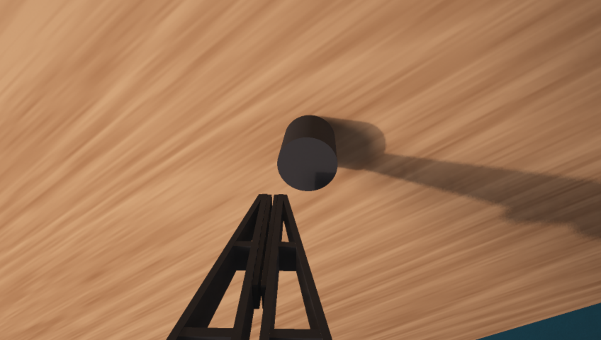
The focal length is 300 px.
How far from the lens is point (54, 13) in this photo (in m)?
0.14

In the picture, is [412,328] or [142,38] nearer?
[142,38]

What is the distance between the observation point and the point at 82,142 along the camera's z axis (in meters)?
0.17

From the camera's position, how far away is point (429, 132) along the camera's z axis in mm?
152

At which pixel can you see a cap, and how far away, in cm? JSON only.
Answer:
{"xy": [308, 154], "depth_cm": 12.9}

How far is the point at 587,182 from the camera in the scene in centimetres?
16.0

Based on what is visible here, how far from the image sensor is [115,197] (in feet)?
0.60

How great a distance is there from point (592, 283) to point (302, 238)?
186mm

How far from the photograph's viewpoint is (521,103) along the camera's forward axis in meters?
0.14

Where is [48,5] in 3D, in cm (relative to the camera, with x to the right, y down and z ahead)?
(-11.2, -7.3, 13.5)

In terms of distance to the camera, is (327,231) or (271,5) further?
(327,231)

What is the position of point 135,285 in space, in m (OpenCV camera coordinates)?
(-0.119, 0.083, 0.219)

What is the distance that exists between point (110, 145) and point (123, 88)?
35mm

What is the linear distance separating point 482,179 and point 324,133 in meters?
0.09

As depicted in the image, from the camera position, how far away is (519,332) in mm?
1379

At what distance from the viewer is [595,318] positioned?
1307 millimetres

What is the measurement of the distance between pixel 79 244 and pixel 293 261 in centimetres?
18.5

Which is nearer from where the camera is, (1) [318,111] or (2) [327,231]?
(1) [318,111]
